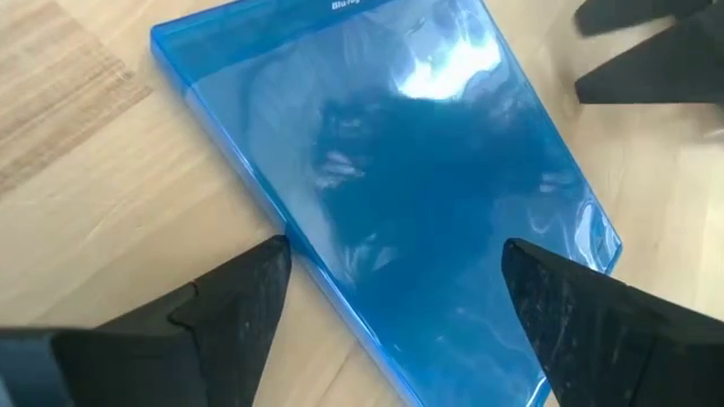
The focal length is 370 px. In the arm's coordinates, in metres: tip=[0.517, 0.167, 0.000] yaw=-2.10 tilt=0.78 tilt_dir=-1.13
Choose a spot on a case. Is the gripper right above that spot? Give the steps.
Case: pixel (385, 158)
Going straight down, the gripper lands at: (385, 267)
Gap right in the picture ≈ 0.000 m
Gap up in the picture ≈ 0.036 m
Picture right, in the arm's axes = (cos(yaw), sin(yaw)) = (cos(-2.10), sin(-2.10)) = (-0.505, -0.863)
Picture up, in the arm's axes = (-sin(yaw), cos(yaw)) = (0.863, -0.505)
Move = gap right · picture right + gap up · picture up = 0.000 · (-0.505, -0.863) + 0.036 · (0.863, -0.505) = (0.031, -0.018) m
New position = tip + move = (0.517, 0.167) + (0.031, -0.018) = (0.548, 0.149) m
Distance to move = √(0.031² + (-0.018)²) = 0.036 m
Lined up (within 0.02 m)? 0.036 ≥ 0.02, so no
